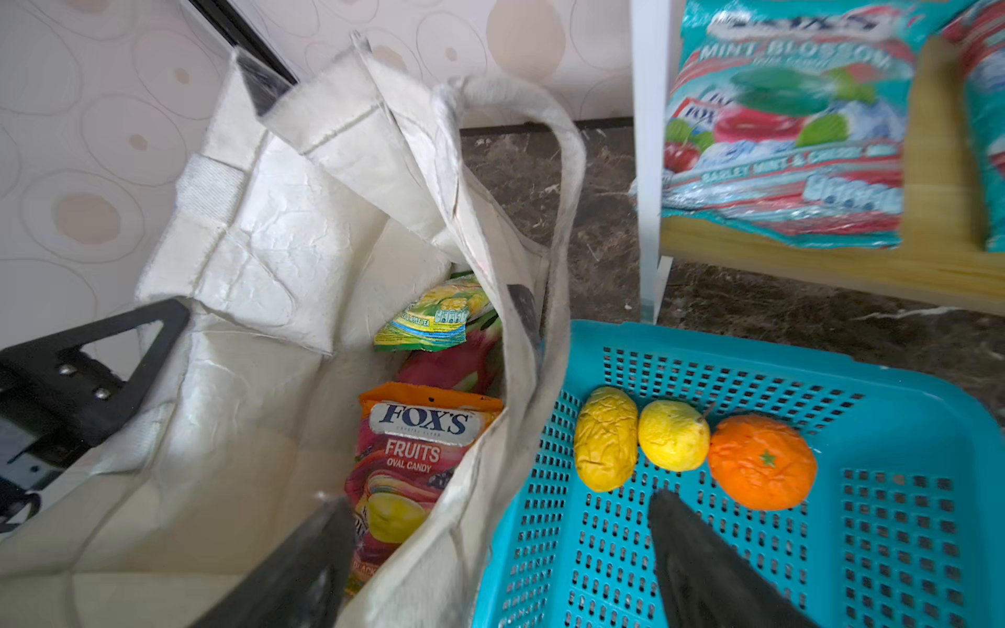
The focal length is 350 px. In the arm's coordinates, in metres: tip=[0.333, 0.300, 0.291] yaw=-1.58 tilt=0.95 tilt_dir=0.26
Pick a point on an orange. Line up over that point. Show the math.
Orange: at (762, 463)
Going straight down, the gripper lands at: (596, 493)
Gap right in the picture: about 0.123 m
Gap up in the picture: about 0.018 m
Picture right, in the arm's axes = (cos(yaw), sin(yaw)) = (cos(-1.58), sin(-1.58)) = (-0.009, -1.000)
Picture up, in the arm's axes = (-sin(yaw), cos(yaw)) = (1.000, -0.009)
Move = gap right * picture right + gap up * picture up = 0.123 * (-0.009, -1.000) + 0.018 * (1.000, -0.009) = (0.017, -0.123) m
Goal = tip + move = (0.333, 0.300) + (0.017, -0.123) = (0.350, 0.177) m
Distance to move = sqrt(0.017^2 + (-0.123)^2) = 0.124 m
Lined up to begin with (within 0.02 m)? 0.124 >= 0.02, so no
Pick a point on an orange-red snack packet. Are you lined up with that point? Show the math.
Orange-red snack packet: at (420, 426)
Going straight down, the gripper lands at: (596, 493)
Gap right in the picture: about -0.130 m
Gap up in the picture: about 0.048 m
Picture right, in the arm's axes = (cos(yaw), sin(yaw)) = (cos(-1.58), sin(-1.58)) = (-0.009, -1.000)
Picture up, in the arm's axes = (-sin(yaw), cos(yaw)) = (1.000, -0.009)
Move = gap right * picture right + gap up * picture up = -0.130 * (-0.009, -1.000) + 0.048 * (1.000, -0.009) = (0.049, 0.130) m
Goal = tip + move = (0.333, 0.300) + (0.049, 0.130) = (0.382, 0.430) m
Distance to move = sqrt(0.049^2 + 0.130^2) = 0.139 m
Lined up (within 0.02 m)? 0.139 >= 0.02, so no
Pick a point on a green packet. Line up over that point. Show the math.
Green packet: at (427, 328)
Going straight down, the gripper lands at: (596, 493)
Gap right in the picture: about -0.130 m
Gap up in the picture: about 0.130 m
Picture right, in the arm's axes = (cos(yaw), sin(yaw)) = (cos(-1.58), sin(-1.58)) = (-0.009, -1.000)
Picture up, in the arm's axes = (-sin(yaw), cos(yaw)) = (1.000, -0.009)
Move = gap right * picture right + gap up * picture up = -0.130 * (-0.009, -1.000) + 0.130 * (1.000, -0.009) = (0.131, 0.129) m
Goal = tip + move = (0.333, 0.300) + (0.131, 0.129) = (0.464, 0.429) m
Distance to move = sqrt(0.131^2 + 0.129^2) = 0.184 m
Lined up to begin with (within 0.02 m)? 0.184 >= 0.02, so no
